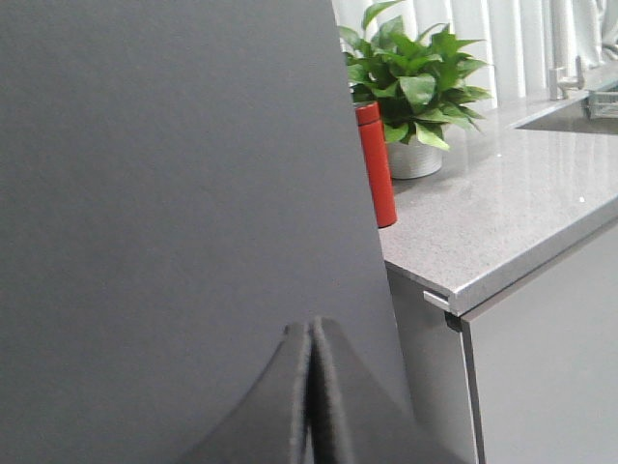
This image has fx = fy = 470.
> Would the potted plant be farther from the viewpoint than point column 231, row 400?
Yes.
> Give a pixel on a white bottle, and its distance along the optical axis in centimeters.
Not found.
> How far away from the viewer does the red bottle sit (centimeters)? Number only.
90.6
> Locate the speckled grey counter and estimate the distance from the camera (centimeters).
column 501, row 221, 88.1 cm
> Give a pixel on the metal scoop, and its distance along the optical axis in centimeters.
Not in view.
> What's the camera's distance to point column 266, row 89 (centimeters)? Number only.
47.8
